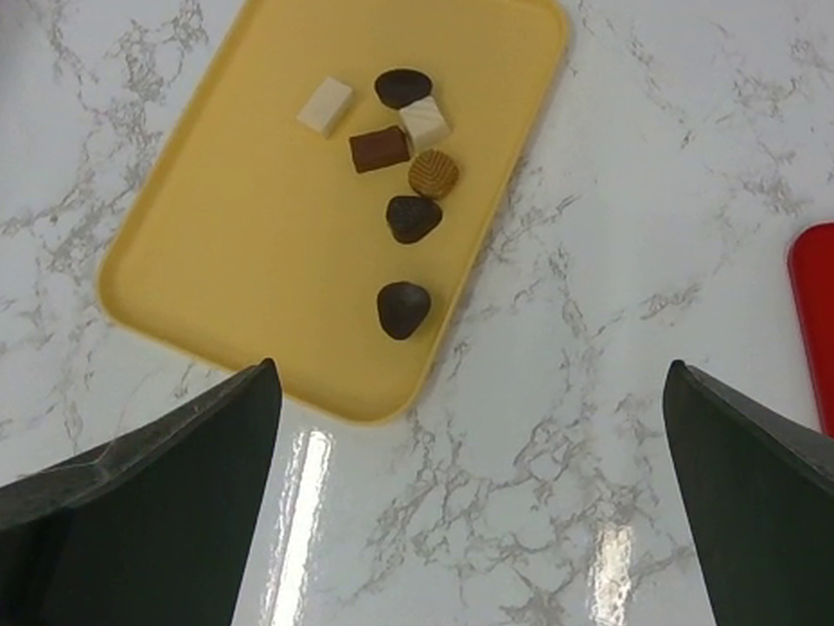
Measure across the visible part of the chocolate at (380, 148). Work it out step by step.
True size ~ 3.5 cm
Edges: (353, 155), (407, 142)
Size in the image = sqrt((407 - 353)**2 + (155 - 142)**2) = 56 px
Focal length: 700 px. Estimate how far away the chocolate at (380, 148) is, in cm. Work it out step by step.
Distance = focal length * true size / size in the image = 700 * 3.5 / 56 = 43.8 cm
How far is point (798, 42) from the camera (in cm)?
45.6
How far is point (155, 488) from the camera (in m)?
0.094
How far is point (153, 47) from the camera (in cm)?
49.6
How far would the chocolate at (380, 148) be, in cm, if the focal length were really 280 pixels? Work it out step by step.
Distance = focal length * true size / size in the image = 280 * 3.5 / 56 = 17.5 cm
